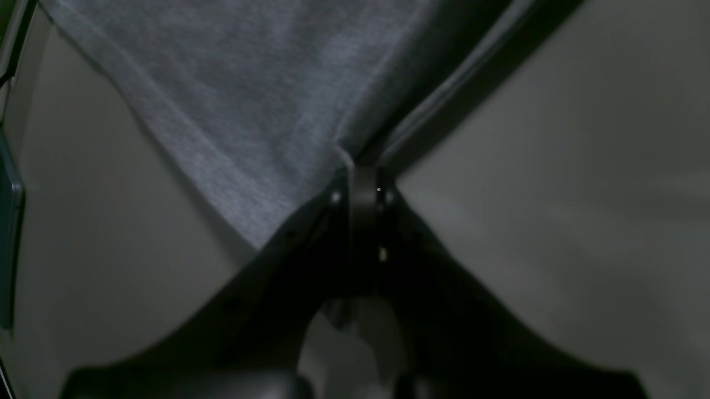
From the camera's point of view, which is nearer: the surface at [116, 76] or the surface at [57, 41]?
The surface at [116, 76].
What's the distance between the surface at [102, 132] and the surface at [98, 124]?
0.6 centimetres.
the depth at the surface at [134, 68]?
15.5 centimetres.
